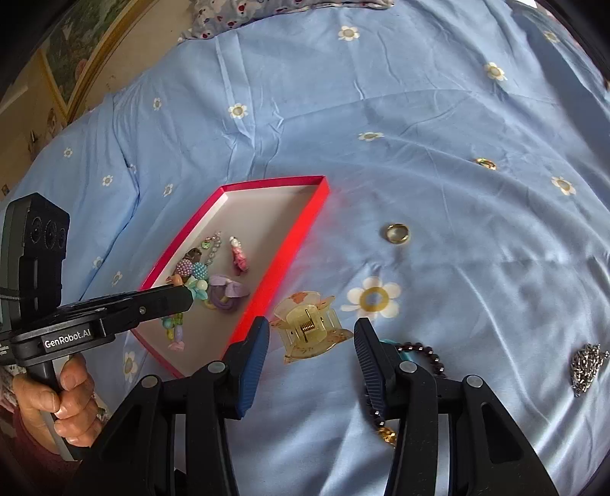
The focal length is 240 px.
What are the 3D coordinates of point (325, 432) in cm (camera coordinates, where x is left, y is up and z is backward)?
(-1.0, -11.1, -12.4)

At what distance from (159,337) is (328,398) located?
0.751 ft

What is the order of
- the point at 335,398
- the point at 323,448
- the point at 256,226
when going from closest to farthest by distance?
the point at 323,448 < the point at 335,398 < the point at 256,226

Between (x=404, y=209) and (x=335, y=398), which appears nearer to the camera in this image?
(x=335, y=398)

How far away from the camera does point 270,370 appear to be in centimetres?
17.1

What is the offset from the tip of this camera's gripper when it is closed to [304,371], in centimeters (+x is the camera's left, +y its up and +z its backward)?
(0.5, -4.6, -3.2)

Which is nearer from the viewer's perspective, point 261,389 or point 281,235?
point 261,389

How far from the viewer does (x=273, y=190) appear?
34.7cm

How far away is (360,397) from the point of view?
135 mm

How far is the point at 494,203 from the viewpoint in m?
0.19

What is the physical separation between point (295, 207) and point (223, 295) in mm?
151

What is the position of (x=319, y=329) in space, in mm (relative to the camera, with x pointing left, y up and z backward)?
(-5, -32, -109)

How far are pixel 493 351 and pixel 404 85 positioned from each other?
47.4 centimetres

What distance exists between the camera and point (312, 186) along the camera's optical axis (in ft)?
1.02

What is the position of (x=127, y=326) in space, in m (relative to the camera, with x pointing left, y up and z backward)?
(0.109, -0.039, -0.105)

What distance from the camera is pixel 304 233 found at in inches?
10.38

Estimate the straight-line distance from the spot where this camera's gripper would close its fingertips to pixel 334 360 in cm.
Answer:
5.2

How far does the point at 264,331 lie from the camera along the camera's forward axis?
0.11m

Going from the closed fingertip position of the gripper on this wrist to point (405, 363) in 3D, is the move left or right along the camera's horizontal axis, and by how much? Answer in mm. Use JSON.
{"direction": "right", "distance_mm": 35}

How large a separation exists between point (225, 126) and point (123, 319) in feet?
1.77

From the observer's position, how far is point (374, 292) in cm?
19.4

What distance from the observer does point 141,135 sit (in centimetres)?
56.7

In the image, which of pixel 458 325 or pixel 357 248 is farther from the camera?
pixel 357 248

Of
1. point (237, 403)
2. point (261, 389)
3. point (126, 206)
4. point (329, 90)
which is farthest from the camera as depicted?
point (126, 206)

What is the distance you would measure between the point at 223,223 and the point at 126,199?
63.3 cm

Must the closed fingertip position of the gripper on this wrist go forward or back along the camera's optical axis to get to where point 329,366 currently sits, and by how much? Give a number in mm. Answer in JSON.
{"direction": "forward", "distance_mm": 30}

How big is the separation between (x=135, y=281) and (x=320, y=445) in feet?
1.35
